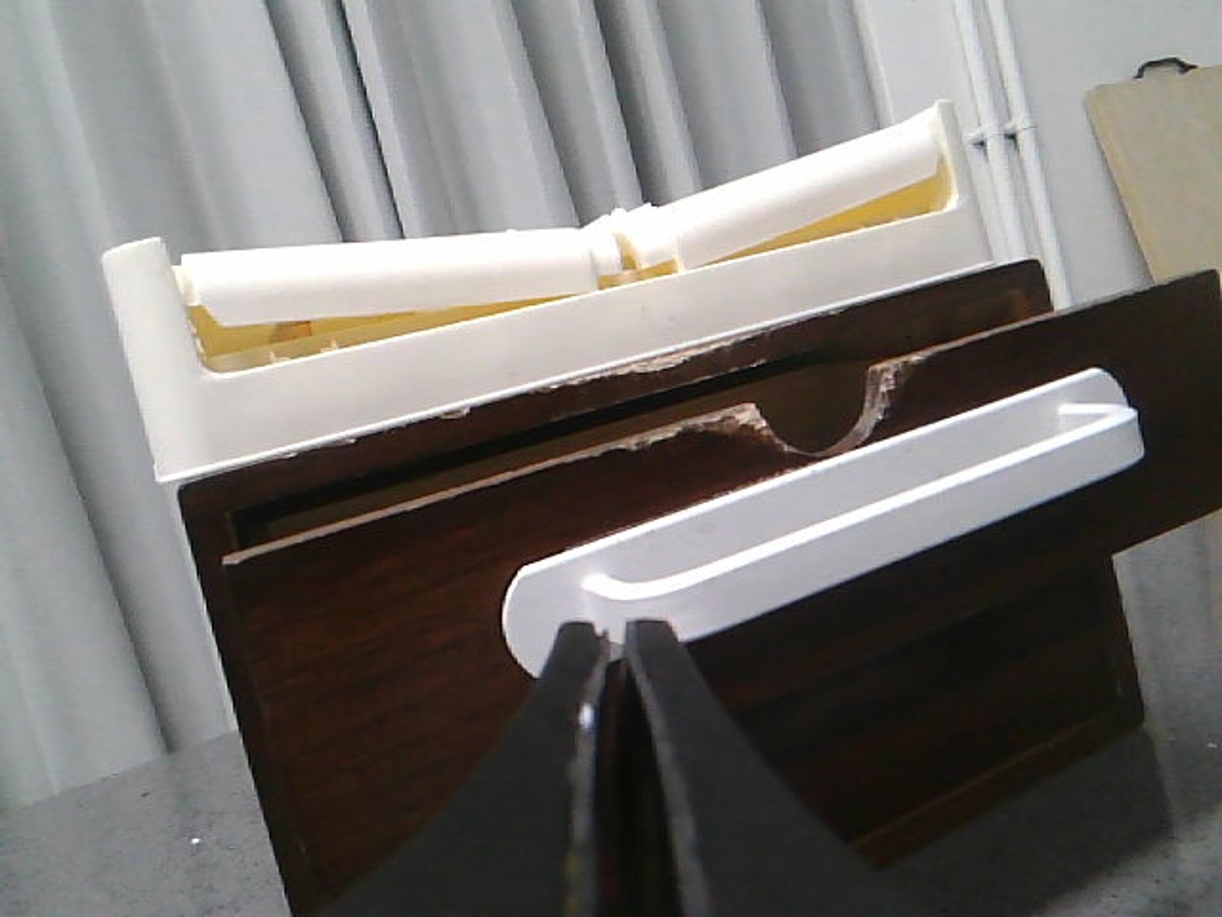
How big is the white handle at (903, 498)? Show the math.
Real span ≈ 17.6 cm
Edge pixels: (506, 638), (1134, 418)
Span in the image = √((1134 - 506)² + (638 - 418)²) = 665 px
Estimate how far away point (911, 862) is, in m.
0.357
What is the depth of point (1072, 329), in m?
0.294
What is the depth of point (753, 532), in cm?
24.6
